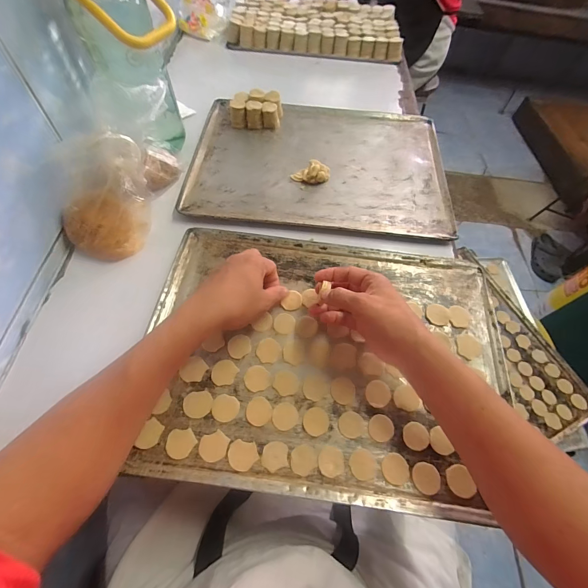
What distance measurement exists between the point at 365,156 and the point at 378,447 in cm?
50.8

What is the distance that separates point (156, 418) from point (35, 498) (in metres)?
0.129

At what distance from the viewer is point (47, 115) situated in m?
0.418

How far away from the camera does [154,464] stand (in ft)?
1.070

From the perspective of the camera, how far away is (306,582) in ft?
0.997

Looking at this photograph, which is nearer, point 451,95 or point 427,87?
point 427,87

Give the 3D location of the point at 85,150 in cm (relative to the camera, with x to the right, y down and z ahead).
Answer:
(-28.6, -19.8, 42.6)

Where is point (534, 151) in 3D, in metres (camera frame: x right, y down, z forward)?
(1.523, -0.902, 1.964)

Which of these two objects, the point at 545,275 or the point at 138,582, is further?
the point at 545,275

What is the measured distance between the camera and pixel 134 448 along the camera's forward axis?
33.4 centimetres

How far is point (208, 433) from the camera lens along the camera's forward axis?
0.349 meters

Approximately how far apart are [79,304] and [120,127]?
0.862 feet

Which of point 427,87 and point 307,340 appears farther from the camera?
point 427,87

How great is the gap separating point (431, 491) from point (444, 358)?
15.4cm

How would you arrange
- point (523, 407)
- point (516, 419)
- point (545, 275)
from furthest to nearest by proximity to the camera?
point (545, 275), point (523, 407), point (516, 419)

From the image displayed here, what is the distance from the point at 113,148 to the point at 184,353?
317mm

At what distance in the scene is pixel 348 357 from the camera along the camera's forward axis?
1.327 feet

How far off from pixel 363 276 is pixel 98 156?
1.294 feet

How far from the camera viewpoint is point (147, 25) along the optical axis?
1.473 feet

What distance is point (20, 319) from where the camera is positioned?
1.307 ft

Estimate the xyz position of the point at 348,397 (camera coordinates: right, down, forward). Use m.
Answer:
(0.067, 0.126, 0.379)

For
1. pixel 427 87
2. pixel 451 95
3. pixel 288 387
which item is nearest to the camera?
pixel 288 387

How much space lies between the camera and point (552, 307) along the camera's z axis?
1185mm
